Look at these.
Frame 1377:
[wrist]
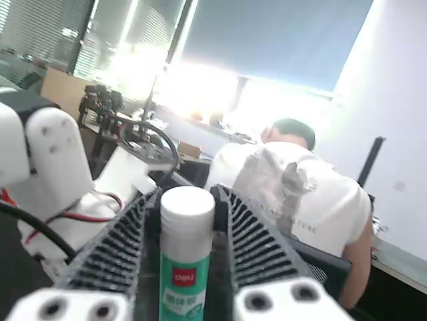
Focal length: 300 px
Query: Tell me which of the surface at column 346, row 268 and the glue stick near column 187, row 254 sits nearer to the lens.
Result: The glue stick near column 187, row 254
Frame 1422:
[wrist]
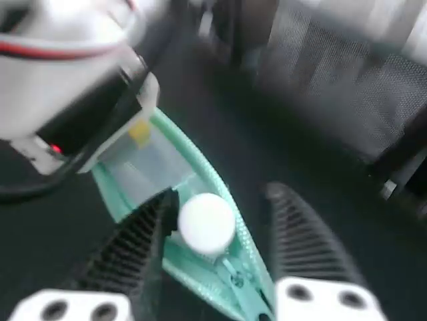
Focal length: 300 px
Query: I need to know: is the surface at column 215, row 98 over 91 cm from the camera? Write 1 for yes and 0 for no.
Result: 0
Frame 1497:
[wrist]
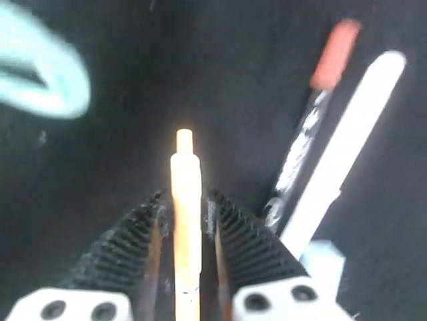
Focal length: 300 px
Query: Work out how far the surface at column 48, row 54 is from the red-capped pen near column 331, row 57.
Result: 11 cm
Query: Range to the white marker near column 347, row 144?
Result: 13 cm
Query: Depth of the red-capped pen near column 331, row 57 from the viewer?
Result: 12 cm
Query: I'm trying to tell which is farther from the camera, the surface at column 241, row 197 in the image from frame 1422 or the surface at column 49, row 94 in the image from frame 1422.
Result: The surface at column 241, row 197 in the image from frame 1422
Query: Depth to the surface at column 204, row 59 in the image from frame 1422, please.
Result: 51 cm
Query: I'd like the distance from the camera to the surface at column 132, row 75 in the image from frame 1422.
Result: 12 cm
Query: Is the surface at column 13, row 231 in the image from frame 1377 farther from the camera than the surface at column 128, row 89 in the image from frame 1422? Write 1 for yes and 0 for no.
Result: 1
